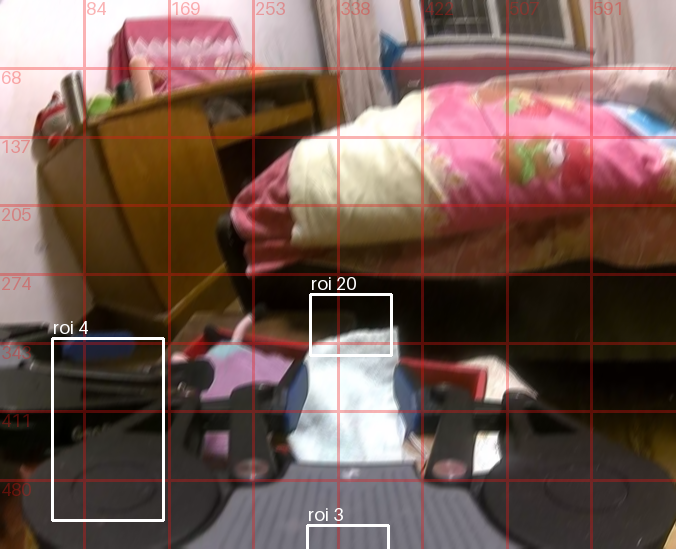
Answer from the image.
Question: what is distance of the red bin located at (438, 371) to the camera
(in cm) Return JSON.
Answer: {"estimate_cm": 23.5}

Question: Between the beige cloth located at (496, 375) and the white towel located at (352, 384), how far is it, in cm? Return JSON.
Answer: {"estimate_cm": 15.3}

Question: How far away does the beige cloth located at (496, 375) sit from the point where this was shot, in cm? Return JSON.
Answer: {"estimate_cm": 29.2}

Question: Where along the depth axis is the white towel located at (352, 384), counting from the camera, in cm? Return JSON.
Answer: {"estimate_cm": 24.3}

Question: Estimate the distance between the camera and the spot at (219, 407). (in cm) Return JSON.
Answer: {"estimate_cm": 8.3}

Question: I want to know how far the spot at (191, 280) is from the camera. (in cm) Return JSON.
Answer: {"estimate_cm": 83.2}

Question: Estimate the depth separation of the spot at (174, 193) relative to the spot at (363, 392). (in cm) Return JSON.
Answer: {"estimate_cm": 51.7}

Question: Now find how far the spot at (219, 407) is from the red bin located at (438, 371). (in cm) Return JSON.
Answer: {"estimate_cm": 18.9}

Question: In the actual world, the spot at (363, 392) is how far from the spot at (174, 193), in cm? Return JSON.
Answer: {"estimate_cm": 73.1}

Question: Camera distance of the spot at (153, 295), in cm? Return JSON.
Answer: {"estimate_cm": 74.2}

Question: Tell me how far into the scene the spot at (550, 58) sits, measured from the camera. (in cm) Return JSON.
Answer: {"estimate_cm": 182.2}

